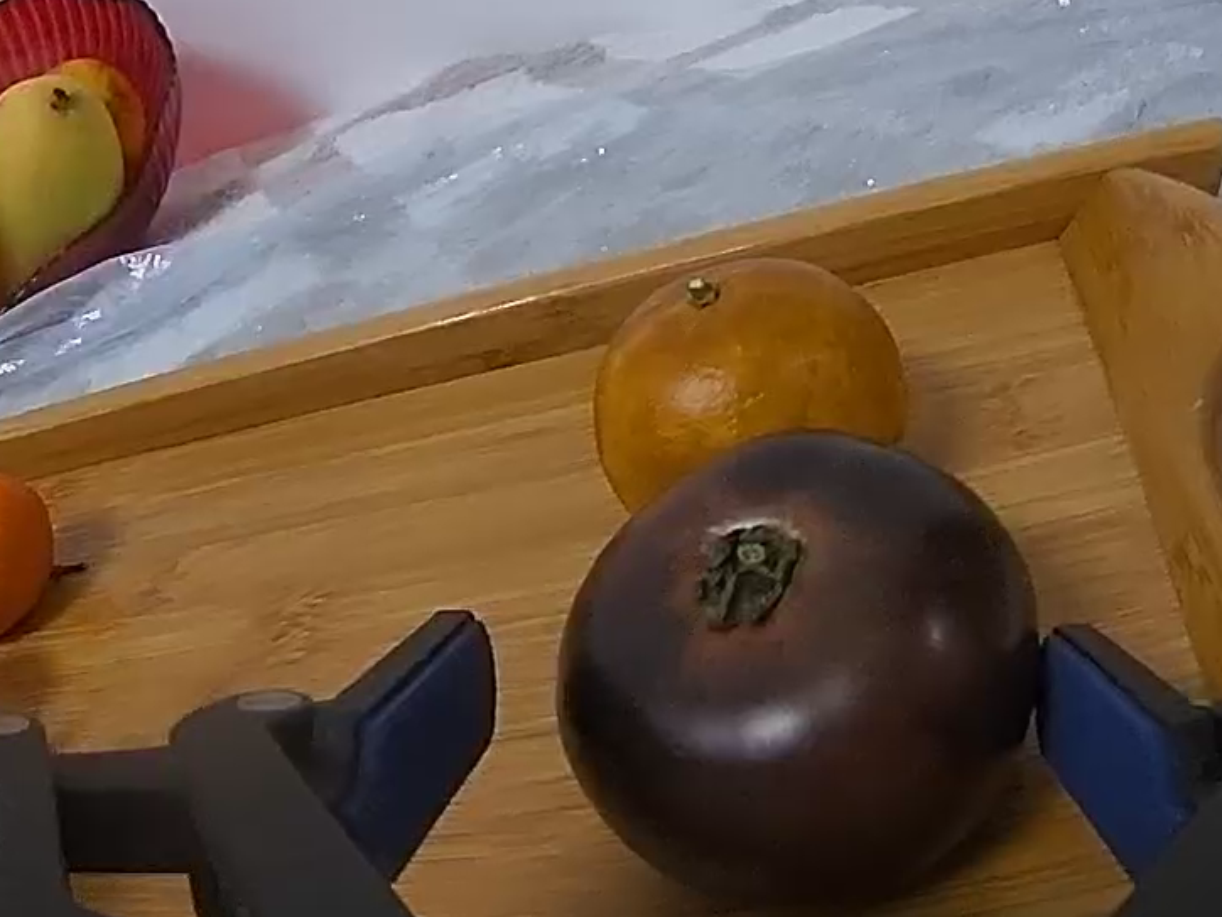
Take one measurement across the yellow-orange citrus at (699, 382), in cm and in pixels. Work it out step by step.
True span ≈ 5.1 cm
Edge pixels: (592, 410), (891, 332)
Span in pixels = √((891 − 592)² + (410 − 332)²) = 309 px
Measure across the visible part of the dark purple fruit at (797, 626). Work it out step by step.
True span ≈ 6.2 cm
Edge pixels: (797, 433), (797, 906)
Span in pixels = 906 − 433 = 473 px
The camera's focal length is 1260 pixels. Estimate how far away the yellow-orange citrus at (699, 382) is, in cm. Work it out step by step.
Distance from the camera = focal length × true span / span in pixels = 1260 × 5.1 / 309 = 20.8 cm
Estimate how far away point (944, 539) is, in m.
0.15
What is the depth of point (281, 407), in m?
0.30
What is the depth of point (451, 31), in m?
0.61
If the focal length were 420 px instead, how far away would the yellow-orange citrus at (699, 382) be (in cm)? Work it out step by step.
Distance from the camera = focal length × true span / span in pixels = 420 × 5.1 / 309 = 6.9 cm
